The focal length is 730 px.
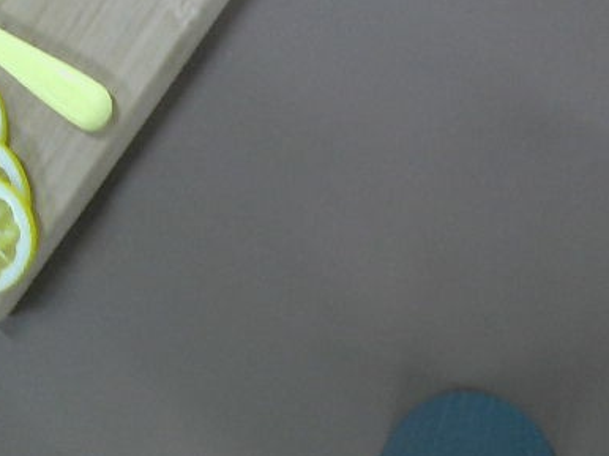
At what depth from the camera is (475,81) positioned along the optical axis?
310 millimetres

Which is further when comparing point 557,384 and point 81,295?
point 81,295

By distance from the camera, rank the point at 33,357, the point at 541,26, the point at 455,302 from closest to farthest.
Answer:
the point at 541,26 < the point at 455,302 < the point at 33,357

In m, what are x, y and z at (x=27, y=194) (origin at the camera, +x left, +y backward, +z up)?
(0.130, -0.350, 0.016)

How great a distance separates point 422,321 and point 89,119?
0.578 ft

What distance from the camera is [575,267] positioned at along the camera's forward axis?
305mm

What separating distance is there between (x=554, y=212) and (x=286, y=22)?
0.477 ft

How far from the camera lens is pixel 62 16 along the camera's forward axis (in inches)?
13.48

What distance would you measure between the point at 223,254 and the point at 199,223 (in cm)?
1.9

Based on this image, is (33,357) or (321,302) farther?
(33,357)

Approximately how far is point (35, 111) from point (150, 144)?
55mm

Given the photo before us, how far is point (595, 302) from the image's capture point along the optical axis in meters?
0.30

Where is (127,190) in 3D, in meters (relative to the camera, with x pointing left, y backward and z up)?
(0.087, -0.360, 0.019)

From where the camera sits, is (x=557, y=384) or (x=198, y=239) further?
(x=198, y=239)

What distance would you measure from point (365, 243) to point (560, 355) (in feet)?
0.32

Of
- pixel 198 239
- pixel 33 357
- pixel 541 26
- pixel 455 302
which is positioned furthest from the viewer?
pixel 33 357

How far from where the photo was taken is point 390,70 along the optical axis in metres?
0.32

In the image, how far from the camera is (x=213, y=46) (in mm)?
341

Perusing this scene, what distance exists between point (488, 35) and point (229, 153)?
0.13m

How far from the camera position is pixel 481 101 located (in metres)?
0.31

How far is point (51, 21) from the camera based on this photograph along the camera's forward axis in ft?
1.13

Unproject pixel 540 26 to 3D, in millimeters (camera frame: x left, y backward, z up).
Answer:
(-99, -301, 84)

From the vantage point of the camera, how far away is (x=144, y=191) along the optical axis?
0.36 meters
